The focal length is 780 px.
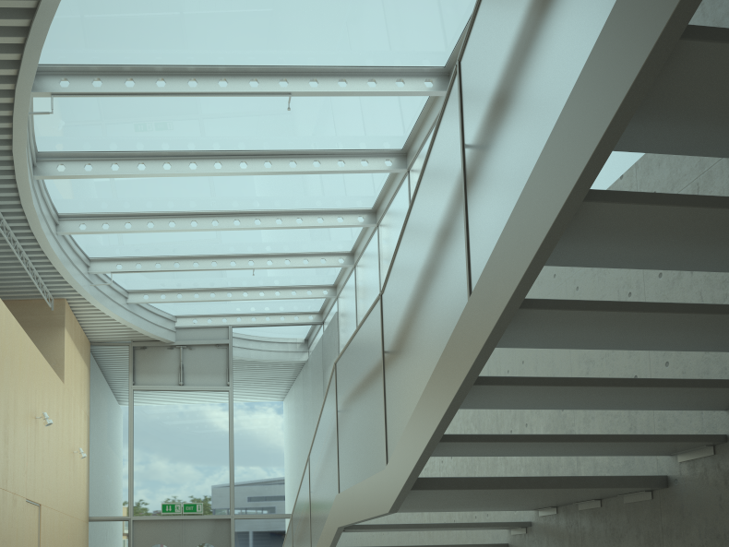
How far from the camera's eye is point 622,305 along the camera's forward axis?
9.49ft

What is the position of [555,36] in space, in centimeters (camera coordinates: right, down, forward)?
(54, -66, 255)

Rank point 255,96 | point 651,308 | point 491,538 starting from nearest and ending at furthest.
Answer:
point 651,308
point 491,538
point 255,96

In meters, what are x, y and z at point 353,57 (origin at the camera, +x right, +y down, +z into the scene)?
(-0.12, -2.03, 8.48)

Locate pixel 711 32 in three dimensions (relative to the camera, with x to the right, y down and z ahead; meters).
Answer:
(0.80, -0.53, 2.06)

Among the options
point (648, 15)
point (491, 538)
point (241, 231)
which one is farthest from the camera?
point (241, 231)

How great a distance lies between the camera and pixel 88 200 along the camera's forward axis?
10.7m

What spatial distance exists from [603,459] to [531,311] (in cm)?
257

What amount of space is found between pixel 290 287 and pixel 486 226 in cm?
1215

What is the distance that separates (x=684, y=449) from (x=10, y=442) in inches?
288

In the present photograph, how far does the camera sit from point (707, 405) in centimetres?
378

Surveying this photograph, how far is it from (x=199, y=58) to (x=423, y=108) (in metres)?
2.63

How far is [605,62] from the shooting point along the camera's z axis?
218 centimetres

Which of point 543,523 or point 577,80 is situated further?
point 543,523

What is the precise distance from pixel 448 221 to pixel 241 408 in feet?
42.5

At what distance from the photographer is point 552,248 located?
2.48 meters

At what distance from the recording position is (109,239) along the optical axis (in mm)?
12005

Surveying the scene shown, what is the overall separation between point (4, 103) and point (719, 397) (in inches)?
263

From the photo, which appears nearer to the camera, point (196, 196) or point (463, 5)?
point (463, 5)

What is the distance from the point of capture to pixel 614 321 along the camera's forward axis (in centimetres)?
299

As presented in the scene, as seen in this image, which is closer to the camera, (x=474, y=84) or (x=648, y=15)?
(x=648, y=15)

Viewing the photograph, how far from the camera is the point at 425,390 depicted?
3.52 m

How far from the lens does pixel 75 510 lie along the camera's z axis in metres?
12.8
